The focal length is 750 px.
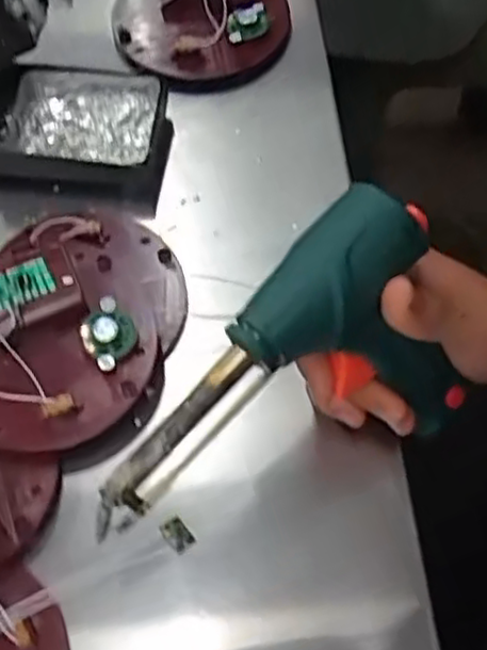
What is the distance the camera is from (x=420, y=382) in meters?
0.370

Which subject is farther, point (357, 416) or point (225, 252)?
point (225, 252)

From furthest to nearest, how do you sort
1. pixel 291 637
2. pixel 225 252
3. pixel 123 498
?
1. pixel 291 637
2. pixel 225 252
3. pixel 123 498

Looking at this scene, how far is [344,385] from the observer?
357mm

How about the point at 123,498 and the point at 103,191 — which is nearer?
the point at 123,498

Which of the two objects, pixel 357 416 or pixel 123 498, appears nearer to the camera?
pixel 123 498

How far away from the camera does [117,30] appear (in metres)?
0.546

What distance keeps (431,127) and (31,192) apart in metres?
1.056

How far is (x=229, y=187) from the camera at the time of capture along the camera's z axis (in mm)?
490

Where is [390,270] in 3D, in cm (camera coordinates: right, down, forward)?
(6.1, -2.2, 32.0)

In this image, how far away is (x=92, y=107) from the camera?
0.506 metres

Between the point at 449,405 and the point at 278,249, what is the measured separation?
14.8 centimetres

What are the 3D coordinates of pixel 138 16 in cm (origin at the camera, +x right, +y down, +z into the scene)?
(-7.5, -21.5, 55.8)

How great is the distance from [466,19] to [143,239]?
592 mm

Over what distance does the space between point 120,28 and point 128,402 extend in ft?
0.955

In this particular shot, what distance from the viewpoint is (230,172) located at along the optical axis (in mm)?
497

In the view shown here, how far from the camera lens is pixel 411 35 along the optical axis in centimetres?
84.0

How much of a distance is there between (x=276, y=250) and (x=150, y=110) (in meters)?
0.127

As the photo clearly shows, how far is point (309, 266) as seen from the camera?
1.035 feet

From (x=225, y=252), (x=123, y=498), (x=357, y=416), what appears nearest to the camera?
(x=123, y=498)

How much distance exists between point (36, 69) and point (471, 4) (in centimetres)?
55.1

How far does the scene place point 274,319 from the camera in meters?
0.306

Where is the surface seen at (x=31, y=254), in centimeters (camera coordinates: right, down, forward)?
(-11.4, -3.7, 40.8)
